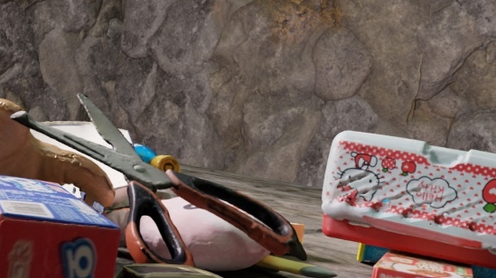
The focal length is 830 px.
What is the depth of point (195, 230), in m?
0.62
